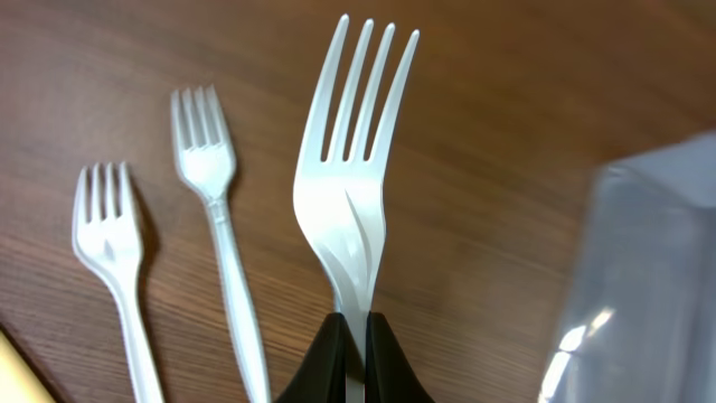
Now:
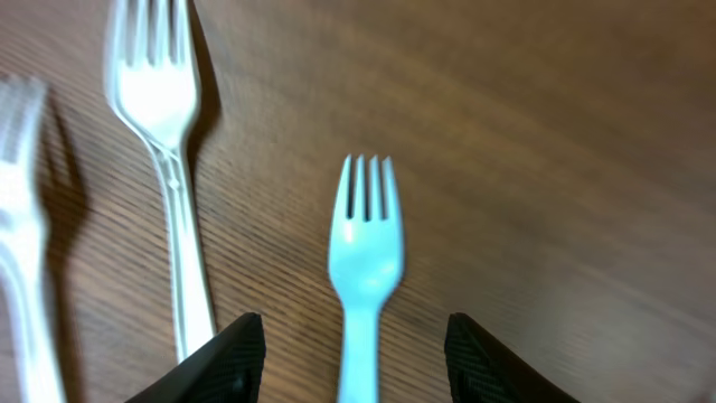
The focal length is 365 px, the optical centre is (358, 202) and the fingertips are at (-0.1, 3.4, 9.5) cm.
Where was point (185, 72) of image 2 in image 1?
[224, 149]
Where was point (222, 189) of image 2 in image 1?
[249, 222]
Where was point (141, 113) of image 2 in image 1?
[196, 178]
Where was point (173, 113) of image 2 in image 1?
[217, 175]
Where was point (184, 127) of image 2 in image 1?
[225, 182]
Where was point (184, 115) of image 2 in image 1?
[225, 175]
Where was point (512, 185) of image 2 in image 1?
[434, 200]
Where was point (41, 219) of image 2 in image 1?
[136, 252]
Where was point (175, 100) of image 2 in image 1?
[218, 166]
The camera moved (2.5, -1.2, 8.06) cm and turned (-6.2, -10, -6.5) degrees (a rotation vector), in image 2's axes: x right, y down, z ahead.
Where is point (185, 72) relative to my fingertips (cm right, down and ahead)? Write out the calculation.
Same point in image 1: (224, 149)
Lens distortion: small
Without the rotation = (224, 149) rotated by (6.2, 10, 6.5) degrees = (299, 100)
Shift in x = 299 − 185 = 114 px
Pixels from centre = 299 − 358 = -59 px
Depth = (focal length × move right − pixels from centre × move ahead) / shift = (365 × 2.5 − (-59) × 8.06) / 114 = (912.5 − (-475.54)) / 114 = 1388.04 / 114 = 12.2 cm
Right of the camera = (x − centre x) × depth / focal length = (185 − 358) × 12.2 / 365 = -5.8 cm
Down from the camera = (y − centre y) × depth / focal length = (72 − 202) × 12.2 / 365 = -4.3 cm
From the fingertips = (right, down, depth) − fingertips = (-5.8, -4.3, 12.2) − (-0.1, 3.4, 9.5) = (-5.7, -7.7, 2.7) cm
Would the fingertips close on that exact spot? no
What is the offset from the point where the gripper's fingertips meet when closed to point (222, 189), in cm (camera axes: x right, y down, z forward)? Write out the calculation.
Same point in image 1: (249, 222)
Lens distortion: small
Without the rotation = (249, 222) rotated by (6.2, 10, 6.5) degrees = (316, 174)
Shift in x = 316 − 222 = 94 px
Pixels from centre = 316 − 358 = -42 px
Depth = (focal length × move right − pixels from centre × move ahead) / shift = (365 × 2.5 − (-42) × 8.06) / 94 = (912.5 − (-338.52)) / 94 = 1251.02 / 94 = 13.3 cm
Right of the camera = (x − centre x) × depth / focal length = (222 − 358) × 13.3 / 365 = -5.0 cm
Down from the camera = (y − centre y) × depth / focal length = (189 − 202) × 13.3 / 365 = -0.5 cm
From the fingertips = (right, down, depth) − fingertips = (-5.0, -0.5, 13.3) − (-0.1, 3.4, 9.5) = (-4.9, -3.9, 3.8) cm
Would the fingertips close on that exact spot? no
